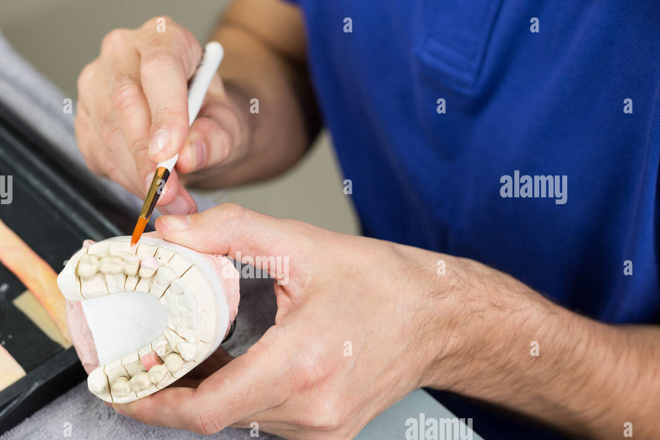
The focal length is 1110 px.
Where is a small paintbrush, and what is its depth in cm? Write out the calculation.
Location: (193, 111)
Edges: (133, 245), (217, 41)
Apparent span = √((217 − 133)² + (245 − 41)²) = 221 px
True span ≈ 11.1 cm
Depth = focal length × true span / apparent span = 1110 × 11.1 / 221 = 55.8 cm
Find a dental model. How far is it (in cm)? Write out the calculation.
Location: (146, 312)
Edges: (71, 338), (236, 279)
Apparent span = √((236 − 71)² + (338 − 279)²) = 175 px
True span ≈ 7.5 cm
Depth = focal length × true span / apparent span = 1110 × 7.5 / 175 = 47.6 cm
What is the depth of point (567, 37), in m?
0.555
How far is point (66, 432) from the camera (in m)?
0.523
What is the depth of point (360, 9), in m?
0.646
